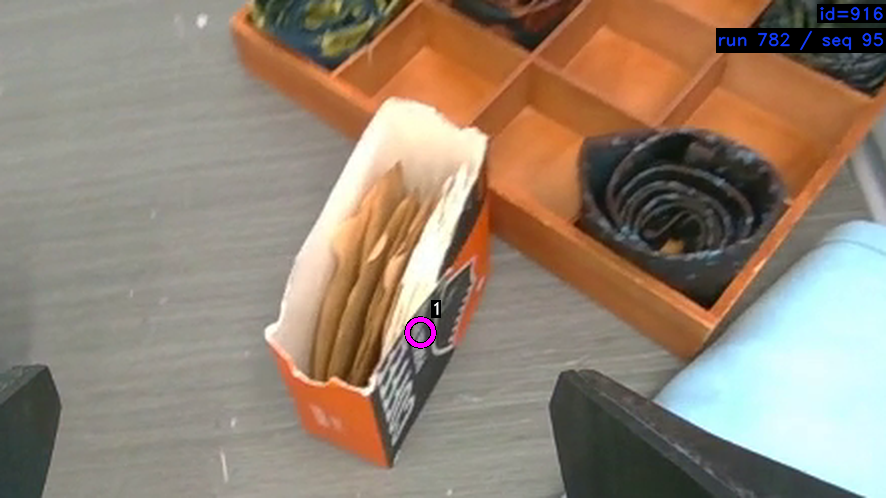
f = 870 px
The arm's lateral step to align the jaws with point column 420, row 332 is 5.3 cm right.
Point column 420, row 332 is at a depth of 40.4 cm.
